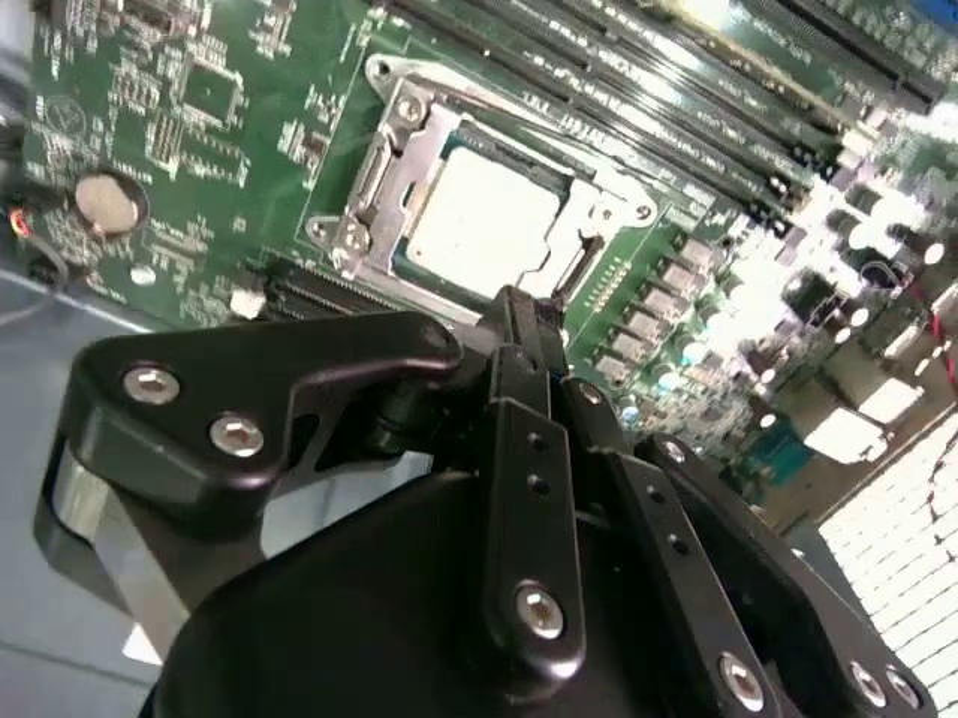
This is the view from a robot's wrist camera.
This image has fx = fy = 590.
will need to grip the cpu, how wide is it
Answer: From the image, the width of the cpu is estimated at 4.3cm.
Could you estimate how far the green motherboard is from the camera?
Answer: Judging by eye, the green motherboard is 18.8cm from the camera.
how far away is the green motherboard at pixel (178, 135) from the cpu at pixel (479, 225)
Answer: As the crow flies, the cpu to the green motherboard is 10.1cm.
